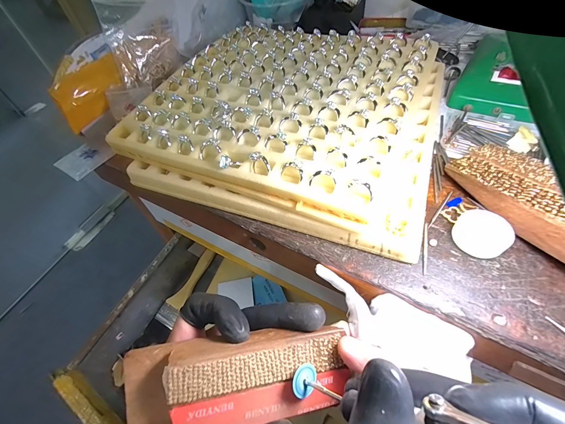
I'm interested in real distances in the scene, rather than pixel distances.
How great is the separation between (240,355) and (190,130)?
0.632ft

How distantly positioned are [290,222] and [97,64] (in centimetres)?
28.2

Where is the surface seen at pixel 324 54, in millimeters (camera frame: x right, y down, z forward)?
(47, -175, 301)

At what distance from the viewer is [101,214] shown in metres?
1.442

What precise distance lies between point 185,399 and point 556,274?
0.234 m

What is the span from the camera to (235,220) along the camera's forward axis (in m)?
0.227

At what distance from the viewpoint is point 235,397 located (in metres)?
0.150

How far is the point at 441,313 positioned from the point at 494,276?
44mm

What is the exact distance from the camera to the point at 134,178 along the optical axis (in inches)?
10.11

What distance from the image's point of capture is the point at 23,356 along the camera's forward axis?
42.03 inches

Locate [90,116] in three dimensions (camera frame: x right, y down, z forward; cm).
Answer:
(-21.9, -10.9, 30.9)

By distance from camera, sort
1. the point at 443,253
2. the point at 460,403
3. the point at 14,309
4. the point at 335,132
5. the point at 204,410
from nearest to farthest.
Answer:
1. the point at 460,403
2. the point at 204,410
3. the point at 443,253
4. the point at 335,132
5. the point at 14,309

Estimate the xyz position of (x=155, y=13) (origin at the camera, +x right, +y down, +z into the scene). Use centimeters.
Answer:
(-15.1, -23.6, 32.3)

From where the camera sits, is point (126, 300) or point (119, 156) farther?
point (126, 300)

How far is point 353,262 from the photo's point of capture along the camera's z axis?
191 millimetres

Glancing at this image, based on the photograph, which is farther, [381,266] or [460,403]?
[381,266]

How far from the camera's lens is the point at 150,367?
0.153 metres

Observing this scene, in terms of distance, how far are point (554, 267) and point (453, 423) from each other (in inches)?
5.74

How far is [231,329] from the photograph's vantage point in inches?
6.16

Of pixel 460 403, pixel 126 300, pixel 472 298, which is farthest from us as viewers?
pixel 126 300

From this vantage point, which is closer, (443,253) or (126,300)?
(443,253)

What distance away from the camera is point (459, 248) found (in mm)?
189

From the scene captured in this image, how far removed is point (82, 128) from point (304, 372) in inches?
13.36
